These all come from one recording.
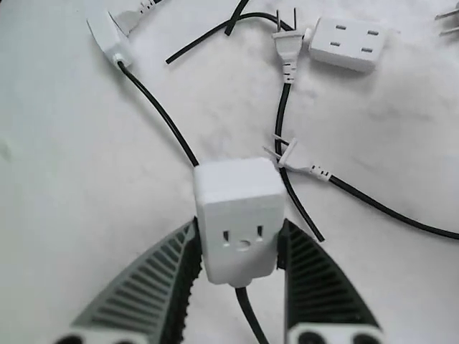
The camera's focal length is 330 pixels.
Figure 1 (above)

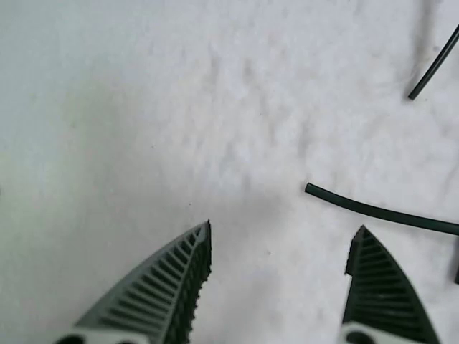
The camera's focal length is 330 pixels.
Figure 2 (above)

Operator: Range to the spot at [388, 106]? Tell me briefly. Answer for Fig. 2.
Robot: Roughly 6.1 inches.
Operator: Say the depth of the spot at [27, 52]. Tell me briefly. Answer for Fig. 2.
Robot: Around 7.3 inches.
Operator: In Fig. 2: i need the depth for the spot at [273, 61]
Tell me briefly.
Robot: Estimated at 6.5 inches.
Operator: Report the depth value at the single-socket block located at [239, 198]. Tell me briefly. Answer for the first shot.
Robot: Roughly 4.3 inches from the viewpoint.
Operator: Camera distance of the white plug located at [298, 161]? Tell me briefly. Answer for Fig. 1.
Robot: I'd estimate 9.3 inches.
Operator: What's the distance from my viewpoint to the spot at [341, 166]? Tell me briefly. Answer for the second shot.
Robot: Somewhere near 6.0 inches.
